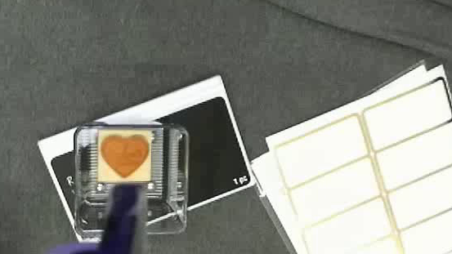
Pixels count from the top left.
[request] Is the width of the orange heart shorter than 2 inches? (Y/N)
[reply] Y
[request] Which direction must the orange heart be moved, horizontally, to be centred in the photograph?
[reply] right
